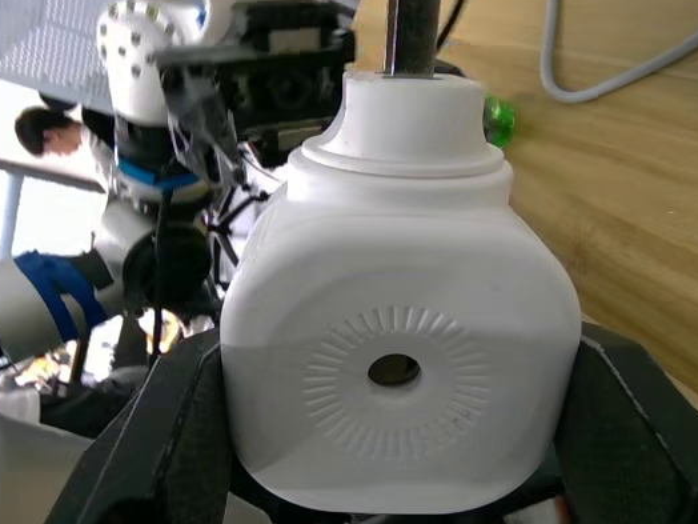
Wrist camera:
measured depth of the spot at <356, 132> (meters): 0.078
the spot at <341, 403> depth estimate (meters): 0.084
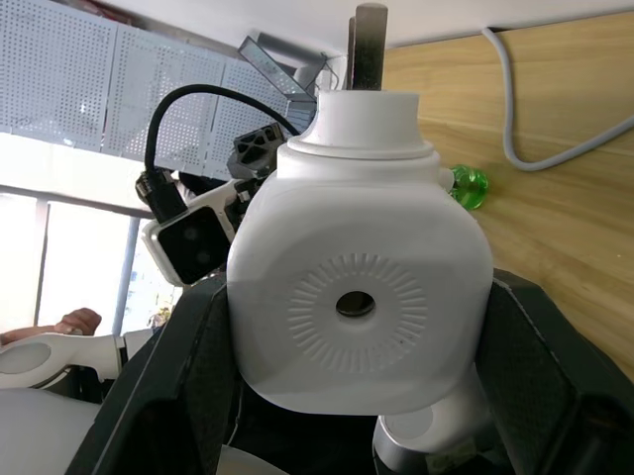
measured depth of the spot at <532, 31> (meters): 0.370
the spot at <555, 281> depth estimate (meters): 0.310
